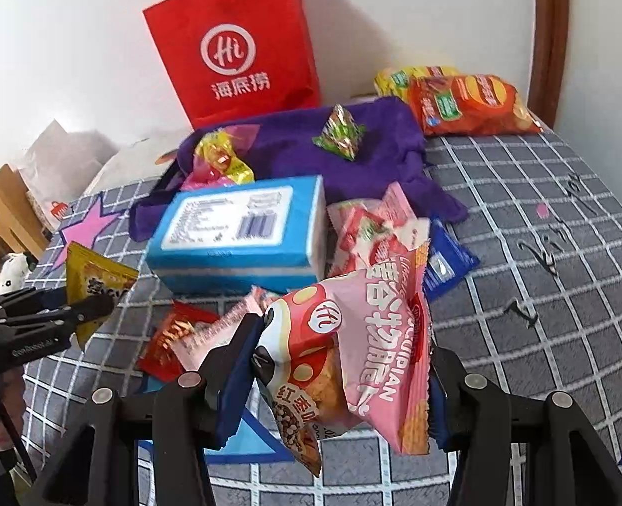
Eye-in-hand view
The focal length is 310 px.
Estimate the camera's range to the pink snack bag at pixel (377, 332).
8.9 cm

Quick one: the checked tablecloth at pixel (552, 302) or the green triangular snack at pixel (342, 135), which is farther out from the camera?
The green triangular snack

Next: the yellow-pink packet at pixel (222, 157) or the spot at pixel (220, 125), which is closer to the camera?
The yellow-pink packet at pixel (222, 157)

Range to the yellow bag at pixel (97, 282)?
21.1 cm

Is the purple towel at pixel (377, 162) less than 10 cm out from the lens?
No

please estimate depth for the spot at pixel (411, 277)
10.4 cm

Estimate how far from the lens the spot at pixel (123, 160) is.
55.4 cm

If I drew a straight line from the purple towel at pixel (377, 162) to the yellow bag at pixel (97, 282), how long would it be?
32.2 cm

